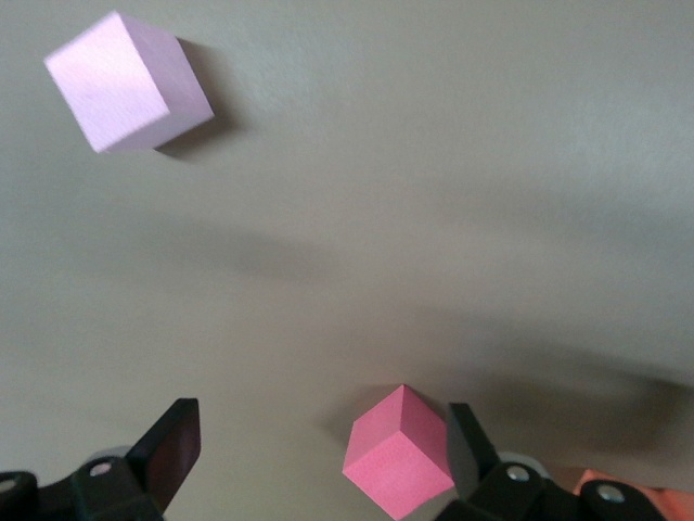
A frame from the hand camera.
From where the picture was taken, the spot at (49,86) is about 32.3 cm away.
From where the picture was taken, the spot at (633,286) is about 29.7 cm away.
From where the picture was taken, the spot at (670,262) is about 28.9 cm away.
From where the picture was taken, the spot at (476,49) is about 27.0 cm away.
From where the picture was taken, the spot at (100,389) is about 40.3 cm away.
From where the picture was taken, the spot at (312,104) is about 29.6 cm away.
